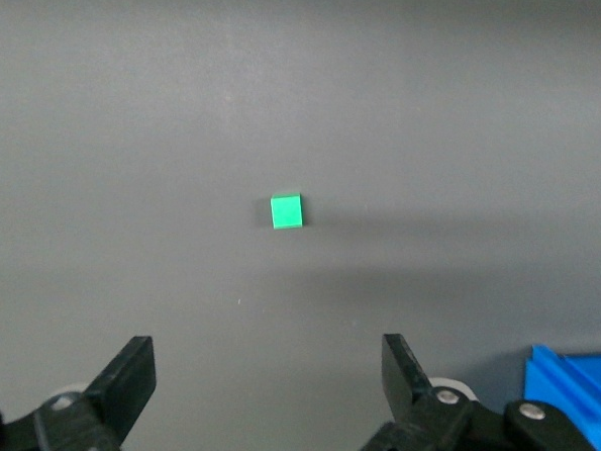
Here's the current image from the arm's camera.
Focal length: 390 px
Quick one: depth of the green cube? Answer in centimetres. 49.1
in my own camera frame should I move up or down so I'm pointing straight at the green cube up
